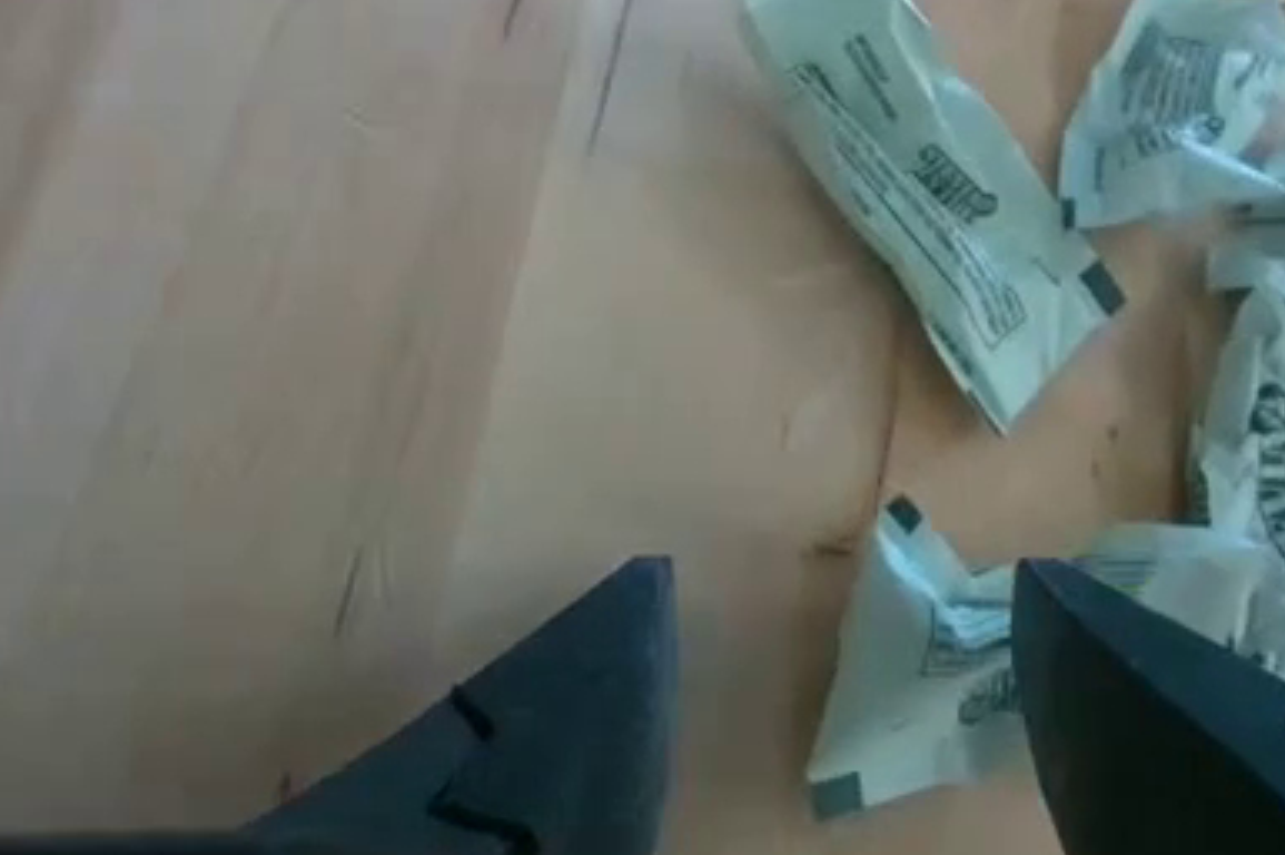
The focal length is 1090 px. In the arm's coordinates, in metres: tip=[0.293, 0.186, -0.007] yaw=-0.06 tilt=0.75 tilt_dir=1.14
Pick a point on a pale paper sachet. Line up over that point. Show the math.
Pale paper sachet: at (916, 158)
Spot straight below the gripper: (870, 618)
Offset right in the picture ≈ 0.009 m
Offset up in the picture ≈ 0.057 m
Picture right, in the arm's axes = (cos(yaw), sin(yaw)) = (cos(-0.06), sin(-0.06)) = (0.998, -0.060)
Picture up, in the arm's axes = (-sin(yaw), cos(yaw)) = (0.060, 0.998)
Move = offset right × picture right + offset up × picture up = 0.009 × (0.998, -0.060) + 0.057 × (0.060, 0.998) = (0.012, 0.056) m
New position = tip + move = (0.293, 0.186) + (0.012, 0.056) = (0.305, 0.242) m
Distance to move = √(0.012² + 0.056²) = 0.057 m
Lined up before moving (within 0.02 m)? 0.057 ≥ 0.02, so no
